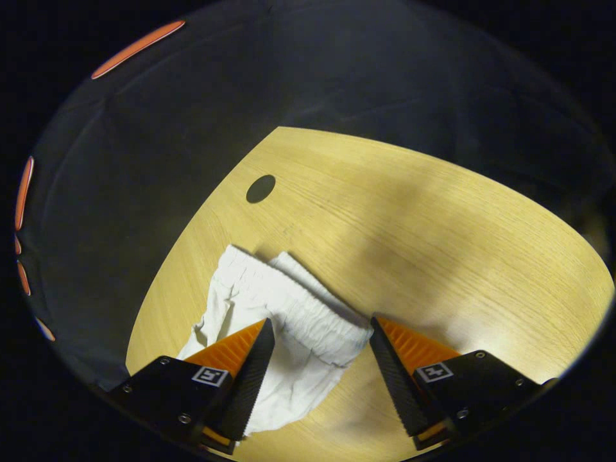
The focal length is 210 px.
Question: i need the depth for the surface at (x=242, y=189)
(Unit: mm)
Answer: It's 321 millimetres away.

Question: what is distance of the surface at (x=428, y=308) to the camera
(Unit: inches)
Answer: I'd say 4.9 inches.

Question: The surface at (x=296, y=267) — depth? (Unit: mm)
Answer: About 181 millimetres.

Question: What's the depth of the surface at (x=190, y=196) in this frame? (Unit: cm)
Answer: Around 33.9 centimetres.

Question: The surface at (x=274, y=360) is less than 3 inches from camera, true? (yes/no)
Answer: No

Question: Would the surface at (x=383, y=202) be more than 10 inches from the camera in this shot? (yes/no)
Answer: No

